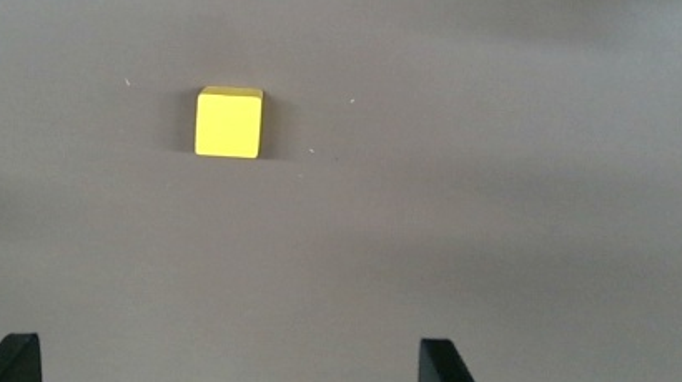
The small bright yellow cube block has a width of 0.051 meters.
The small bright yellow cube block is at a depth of 0.504 meters.
